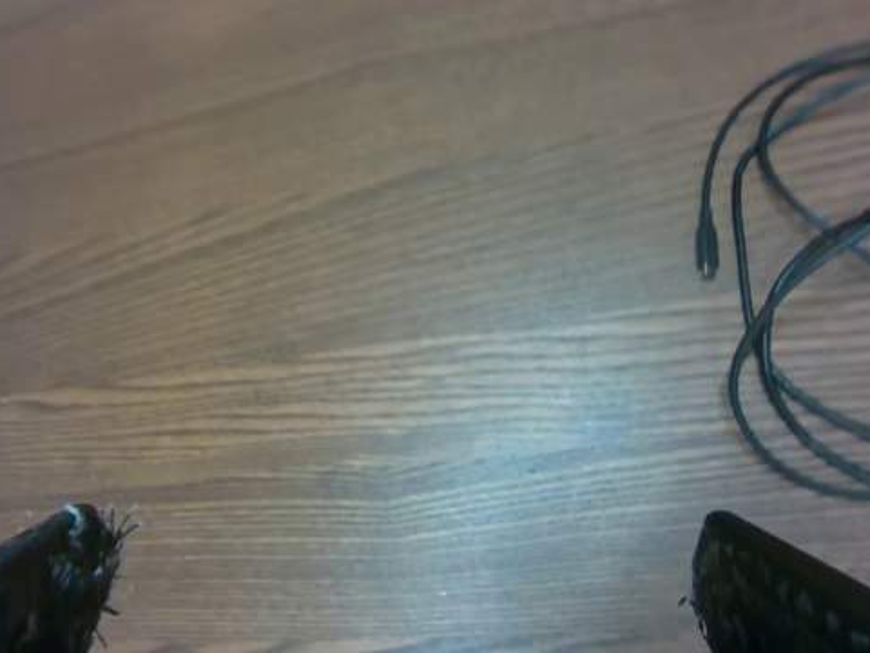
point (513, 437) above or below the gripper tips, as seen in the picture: Above.
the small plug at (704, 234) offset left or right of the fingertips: Right 16.4 cm.
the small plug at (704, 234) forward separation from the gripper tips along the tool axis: 25.2 cm.
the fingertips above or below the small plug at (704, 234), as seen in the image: Below.
